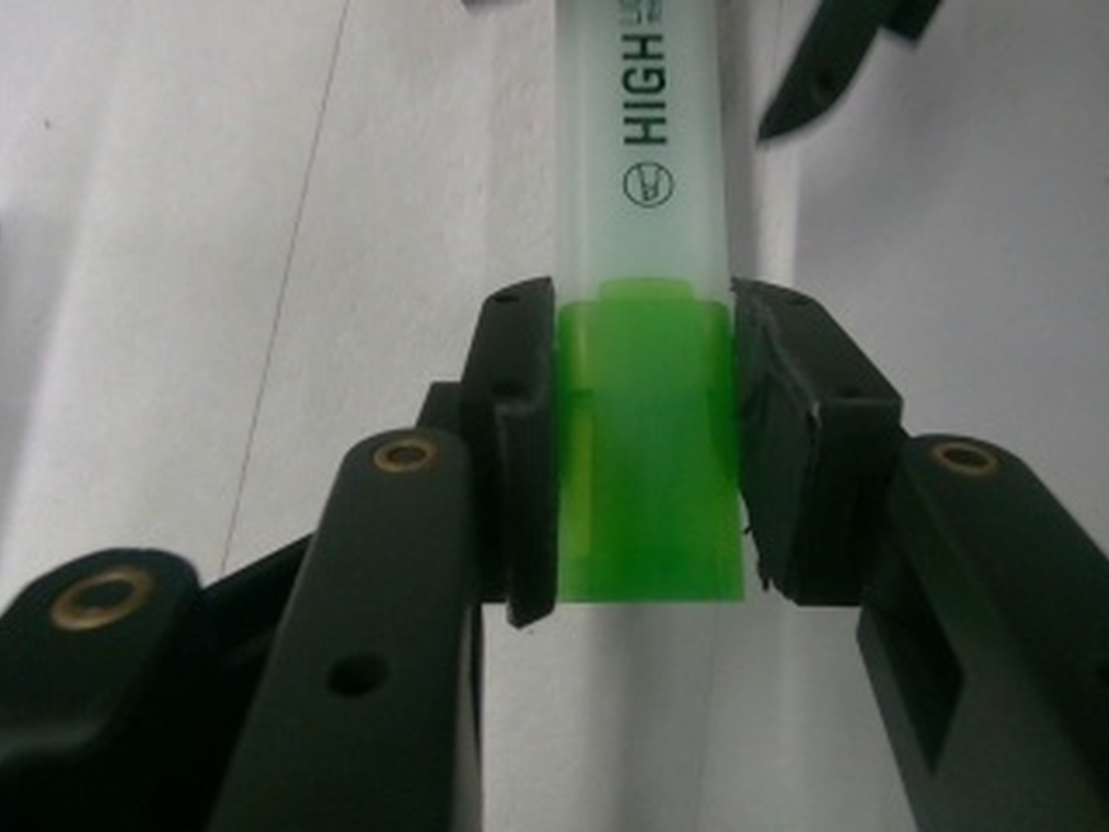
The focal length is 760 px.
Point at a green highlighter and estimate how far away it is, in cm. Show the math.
Pixel: (646, 372)
Opposite edges: (559, 301), (729, 301)
Span in the image = 729 - 559 = 170 px
Actual span ≈ 2.1 cm
Depth = focal length · actual span / span in the image = 760 · 2.1 / 170 = 9.4 cm
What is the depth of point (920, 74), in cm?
14.5
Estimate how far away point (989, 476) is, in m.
0.076
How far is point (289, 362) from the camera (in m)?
0.149
